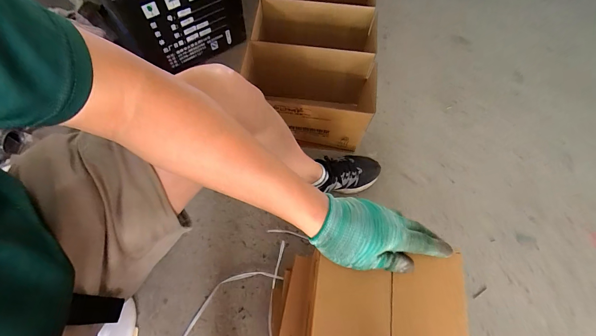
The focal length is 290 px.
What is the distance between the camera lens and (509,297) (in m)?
0.722

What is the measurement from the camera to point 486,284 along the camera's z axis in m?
0.737

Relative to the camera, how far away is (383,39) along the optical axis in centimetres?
111.7

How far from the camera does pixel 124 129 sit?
0.920 ft

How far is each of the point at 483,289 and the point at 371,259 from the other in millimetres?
607

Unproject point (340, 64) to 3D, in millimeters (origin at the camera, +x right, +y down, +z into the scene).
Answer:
(117, -287, 795)

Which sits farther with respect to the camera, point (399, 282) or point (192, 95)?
point (399, 282)

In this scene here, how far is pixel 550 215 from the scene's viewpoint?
0.817 m

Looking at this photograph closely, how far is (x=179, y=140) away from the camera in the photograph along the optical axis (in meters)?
0.287

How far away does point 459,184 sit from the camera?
0.856 m

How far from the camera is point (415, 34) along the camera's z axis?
1.108 m

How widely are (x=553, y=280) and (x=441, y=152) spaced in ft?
1.418

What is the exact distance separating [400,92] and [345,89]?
0.238 meters

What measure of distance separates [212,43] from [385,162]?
679mm

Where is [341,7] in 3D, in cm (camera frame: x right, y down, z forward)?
(12.7, -46.8, 83.4)

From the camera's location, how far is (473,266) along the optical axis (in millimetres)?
757

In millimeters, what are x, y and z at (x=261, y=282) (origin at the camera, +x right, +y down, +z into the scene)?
(-90, 285, 710)

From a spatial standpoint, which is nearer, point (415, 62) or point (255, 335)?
point (255, 335)

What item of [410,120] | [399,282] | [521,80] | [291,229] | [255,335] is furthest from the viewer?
[521,80]

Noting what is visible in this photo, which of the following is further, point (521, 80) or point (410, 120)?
point (521, 80)

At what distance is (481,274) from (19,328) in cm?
88.8

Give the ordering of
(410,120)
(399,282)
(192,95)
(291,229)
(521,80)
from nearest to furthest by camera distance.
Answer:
(192,95), (399,282), (291,229), (410,120), (521,80)

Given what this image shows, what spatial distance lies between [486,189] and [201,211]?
83.5 cm
